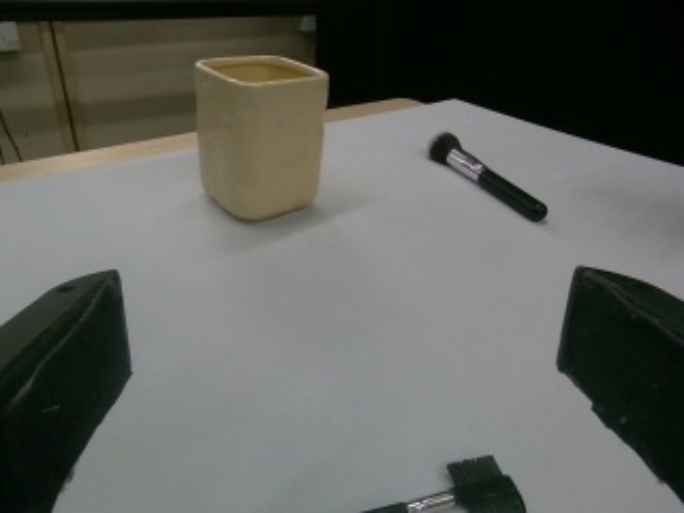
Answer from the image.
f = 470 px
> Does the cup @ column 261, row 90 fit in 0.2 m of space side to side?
Yes
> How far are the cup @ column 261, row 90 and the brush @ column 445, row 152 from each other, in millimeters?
Looks like 259 mm.
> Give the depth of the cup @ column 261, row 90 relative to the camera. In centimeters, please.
The camera is 30.8 cm from the cup @ column 261, row 90.
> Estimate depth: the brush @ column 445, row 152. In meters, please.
The brush @ column 445, row 152 sits about 0.493 m away.
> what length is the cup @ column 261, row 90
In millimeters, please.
About 136 mm, I think.
